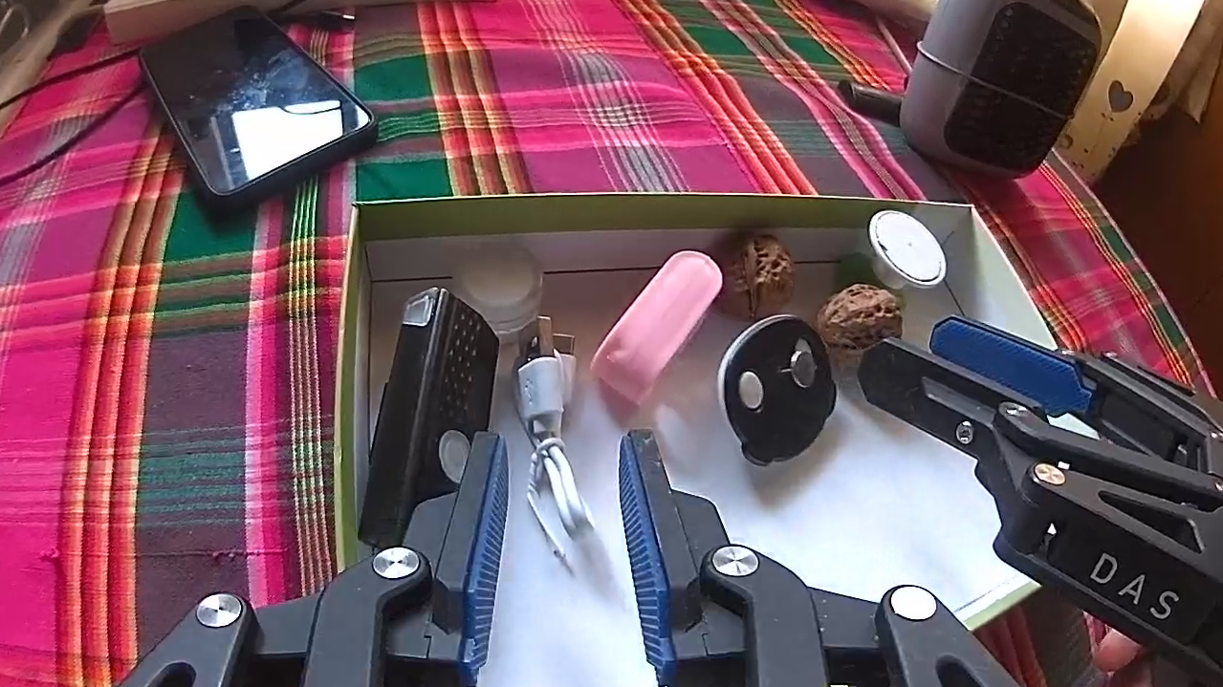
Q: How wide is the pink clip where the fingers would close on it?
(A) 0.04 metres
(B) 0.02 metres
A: (B)
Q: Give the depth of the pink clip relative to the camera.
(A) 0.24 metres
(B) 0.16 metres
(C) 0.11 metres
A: (B)
